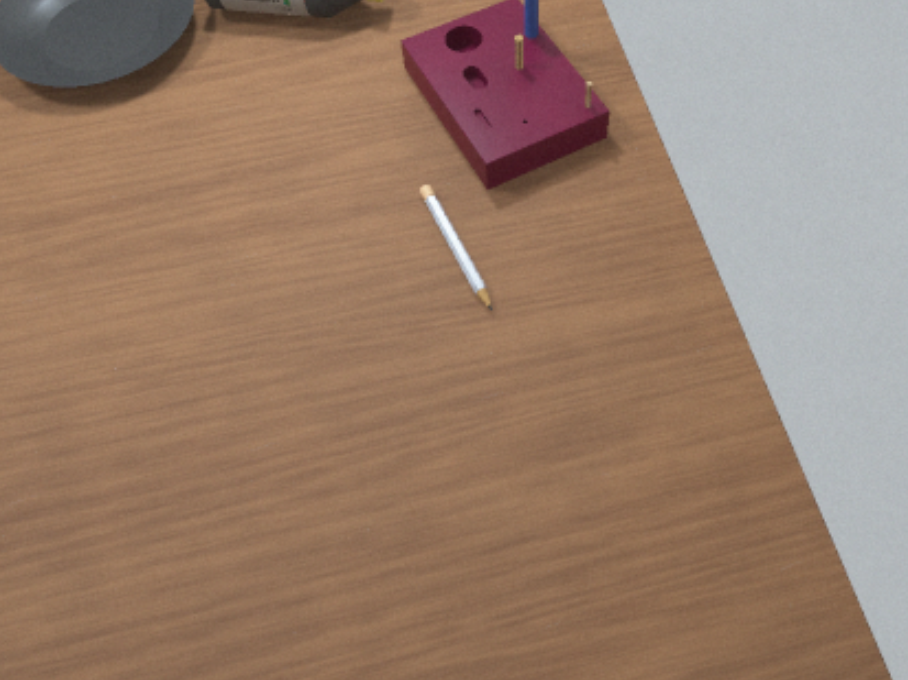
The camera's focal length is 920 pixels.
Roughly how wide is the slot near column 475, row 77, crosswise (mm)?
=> 16 mm
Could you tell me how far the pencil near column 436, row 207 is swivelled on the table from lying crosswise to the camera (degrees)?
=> 66 degrees
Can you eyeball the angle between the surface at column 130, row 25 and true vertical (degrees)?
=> 90 degrees
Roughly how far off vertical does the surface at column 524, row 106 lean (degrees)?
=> 90 degrees
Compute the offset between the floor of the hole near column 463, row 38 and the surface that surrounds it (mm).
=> 20 mm
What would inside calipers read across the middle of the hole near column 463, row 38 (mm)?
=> 34 mm
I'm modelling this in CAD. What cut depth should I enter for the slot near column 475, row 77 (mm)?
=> 12 mm
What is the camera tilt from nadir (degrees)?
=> 29 degrees
